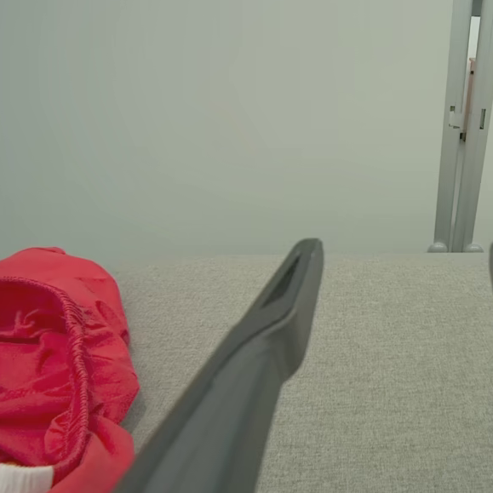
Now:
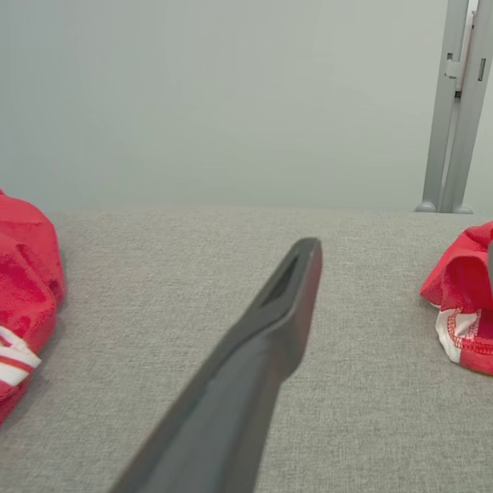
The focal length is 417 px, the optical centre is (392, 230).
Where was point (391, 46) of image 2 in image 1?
[398, 102]
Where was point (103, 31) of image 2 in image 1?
[140, 103]
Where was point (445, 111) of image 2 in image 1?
[452, 153]
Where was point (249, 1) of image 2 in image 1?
[270, 70]
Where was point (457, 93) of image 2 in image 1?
[462, 135]
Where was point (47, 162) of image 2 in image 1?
[86, 221]
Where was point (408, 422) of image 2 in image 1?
[438, 439]
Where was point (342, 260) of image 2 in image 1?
[368, 299]
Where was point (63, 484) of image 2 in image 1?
out of view
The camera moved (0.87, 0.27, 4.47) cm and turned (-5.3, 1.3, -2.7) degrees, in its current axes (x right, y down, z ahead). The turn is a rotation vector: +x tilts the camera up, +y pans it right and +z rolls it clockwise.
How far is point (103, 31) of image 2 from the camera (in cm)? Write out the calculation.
In image 1: (140, 103)
Lens distortion: too large to triangulate
Estimated depth ≈ 59.5 cm
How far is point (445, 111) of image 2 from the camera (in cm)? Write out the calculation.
In image 1: (452, 153)
Lens distortion: small
Without the rotation = (452, 153) rotated by (5.3, -1.3, 2.7) degrees = (448, 115)
Disparity in y = 115 − 111 = 4 px, too small to triangulate
Estimated depth ≈ 70.2 cm
